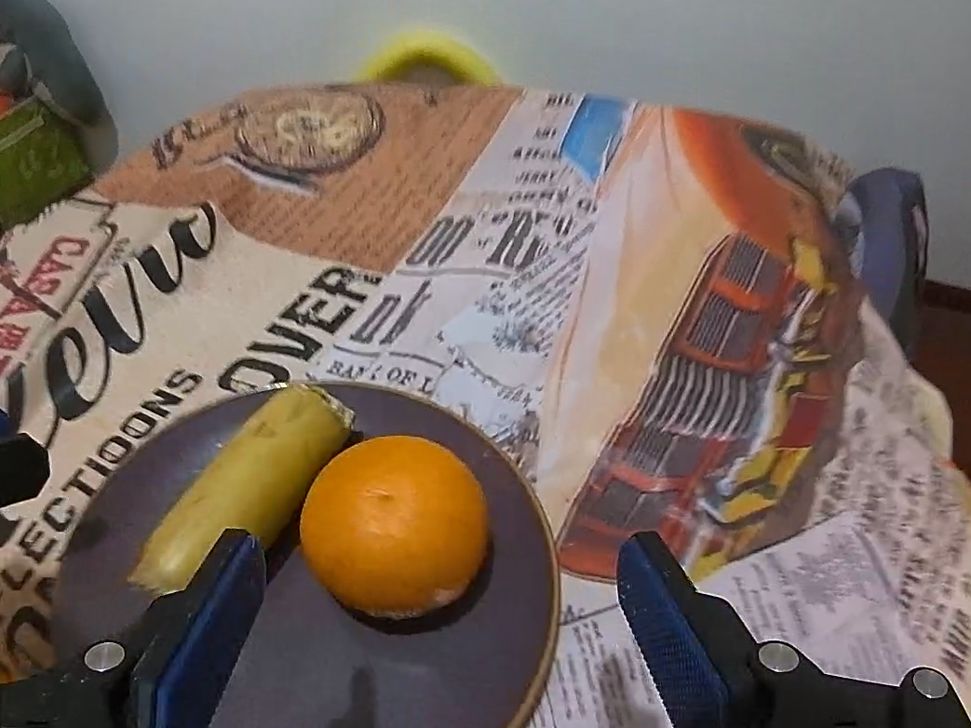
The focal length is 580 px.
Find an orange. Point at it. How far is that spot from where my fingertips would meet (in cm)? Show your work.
Where the fingertips would meet: at (441, 555), depth ≈ 12.9 cm
Orange: at (395, 526), depth ≈ 17.8 cm
Forward = object depth - fingertip depth = 17.8 - 12.9 = 4.9 cm
Right of the fingertips ≈ -1.4 cm
Down from the fingertips ≈ 0.4 cm
Straight-line distance = √(forward² + right² + down²) = √(4.9² + (-1.4)² + 0.4²) = 5.1 cm
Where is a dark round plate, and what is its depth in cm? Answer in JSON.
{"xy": [348, 727], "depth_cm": 16.9}
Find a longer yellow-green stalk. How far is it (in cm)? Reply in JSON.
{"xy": [255, 484], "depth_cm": 20.3}
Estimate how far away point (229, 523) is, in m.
0.194
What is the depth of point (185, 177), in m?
0.420
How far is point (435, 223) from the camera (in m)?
0.388
